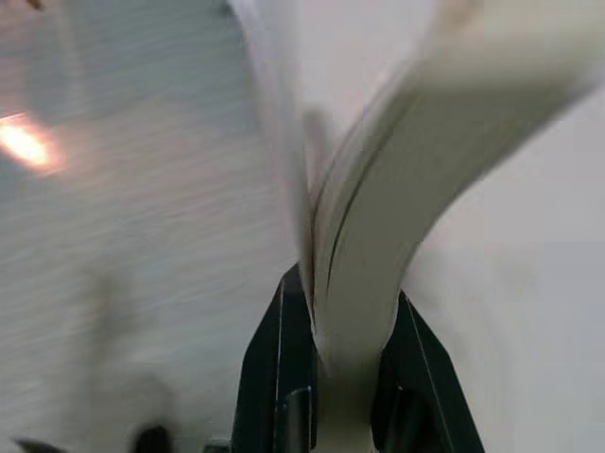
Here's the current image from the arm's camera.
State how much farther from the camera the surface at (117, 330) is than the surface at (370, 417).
73.2cm

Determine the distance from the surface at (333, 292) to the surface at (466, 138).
3.4cm

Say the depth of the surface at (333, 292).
6.0cm

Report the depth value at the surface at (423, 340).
6.8cm

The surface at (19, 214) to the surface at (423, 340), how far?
104.3cm

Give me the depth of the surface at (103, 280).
82.2cm

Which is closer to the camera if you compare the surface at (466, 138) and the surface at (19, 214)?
the surface at (466, 138)

